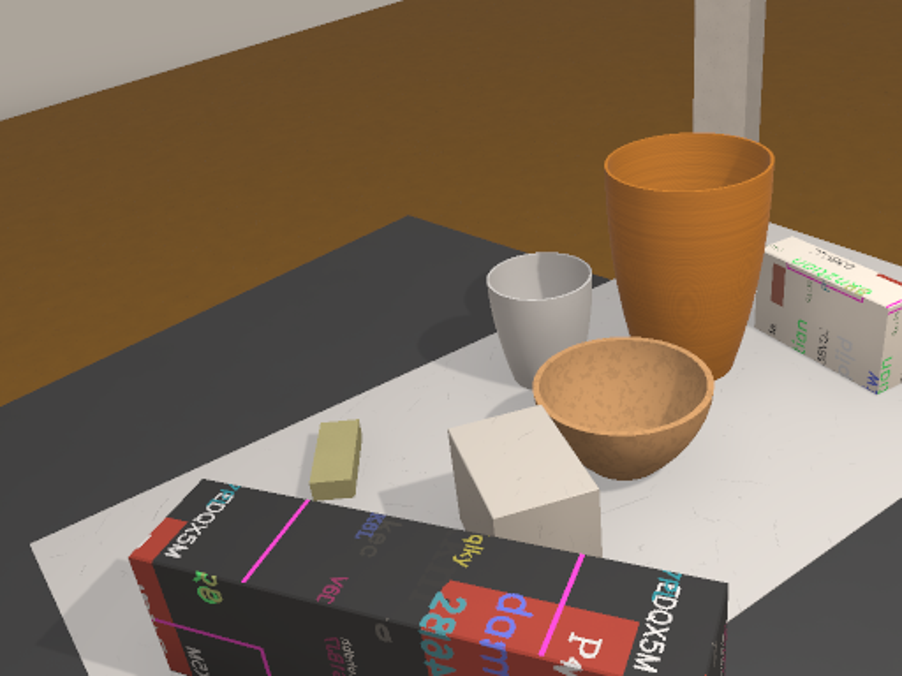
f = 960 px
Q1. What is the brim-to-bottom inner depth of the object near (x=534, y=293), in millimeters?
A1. 64 mm.

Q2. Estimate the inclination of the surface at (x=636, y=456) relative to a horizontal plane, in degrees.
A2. 68°.

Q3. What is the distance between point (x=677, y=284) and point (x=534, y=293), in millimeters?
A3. 105 mm.

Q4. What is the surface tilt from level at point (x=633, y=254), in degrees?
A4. 85°.

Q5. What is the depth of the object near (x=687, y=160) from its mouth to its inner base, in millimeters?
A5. 125 mm.

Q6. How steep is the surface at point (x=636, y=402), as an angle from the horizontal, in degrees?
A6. 55°.

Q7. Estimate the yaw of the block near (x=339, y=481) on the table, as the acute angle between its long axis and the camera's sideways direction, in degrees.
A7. 90°.

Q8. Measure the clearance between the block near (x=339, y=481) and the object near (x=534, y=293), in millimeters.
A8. 95 mm.

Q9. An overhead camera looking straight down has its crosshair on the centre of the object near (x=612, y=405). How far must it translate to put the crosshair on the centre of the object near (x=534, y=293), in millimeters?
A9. 95 mm.

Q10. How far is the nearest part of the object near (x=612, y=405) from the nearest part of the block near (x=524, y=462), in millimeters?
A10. 4 mm.

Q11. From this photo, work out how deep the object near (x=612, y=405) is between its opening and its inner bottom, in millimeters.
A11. 42 mm.

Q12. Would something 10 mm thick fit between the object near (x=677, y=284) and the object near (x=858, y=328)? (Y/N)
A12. Y.

